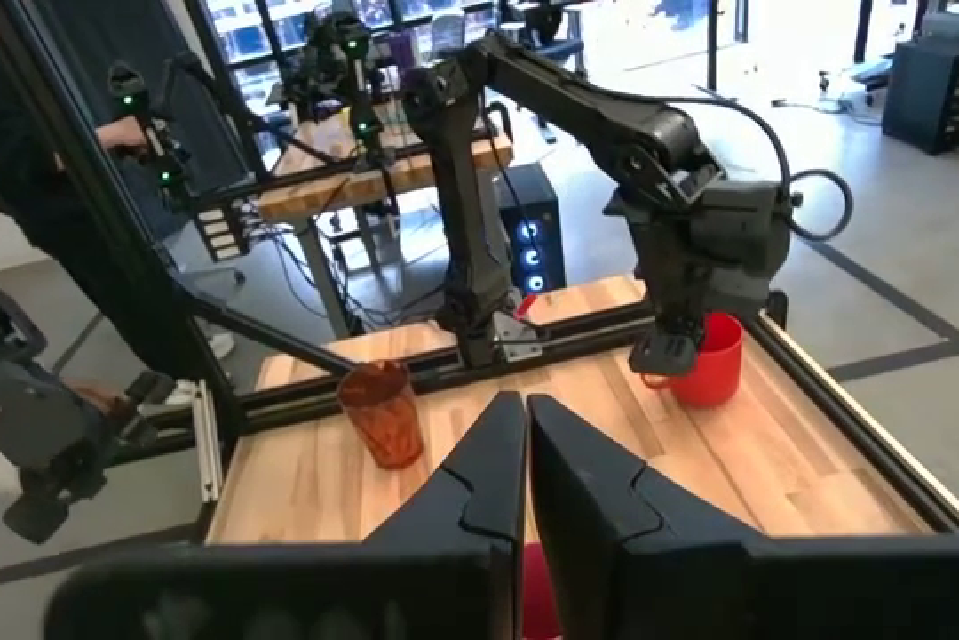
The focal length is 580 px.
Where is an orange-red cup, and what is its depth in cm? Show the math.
Location: (704, 388)
Edge pixels: (675, 398), (743, 333)
Apparent span = sqrt((743 - 675)^2 + (398 - 333)^2) = 94 px
Actual span: about 11.0 cm
Depth = focal length * actual span / apparent span = 580 * 11.0 / 94 = 67.9 cm
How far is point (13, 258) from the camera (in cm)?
382.9
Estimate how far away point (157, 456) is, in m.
0.820
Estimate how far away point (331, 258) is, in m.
1.951
